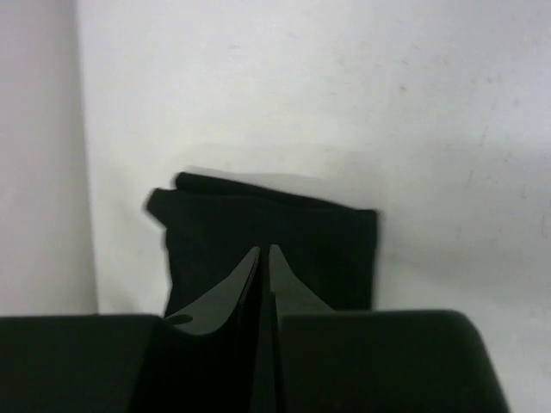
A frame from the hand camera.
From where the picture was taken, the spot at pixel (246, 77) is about 24 cm away.
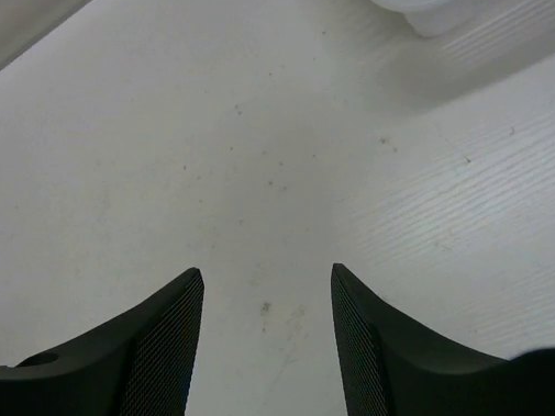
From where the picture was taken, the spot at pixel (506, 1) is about 34 cm away.
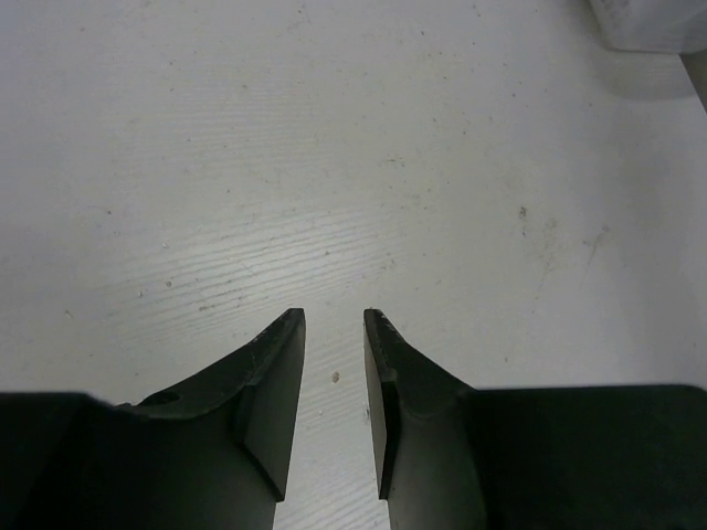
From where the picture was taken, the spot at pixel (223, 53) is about 26 cm away.
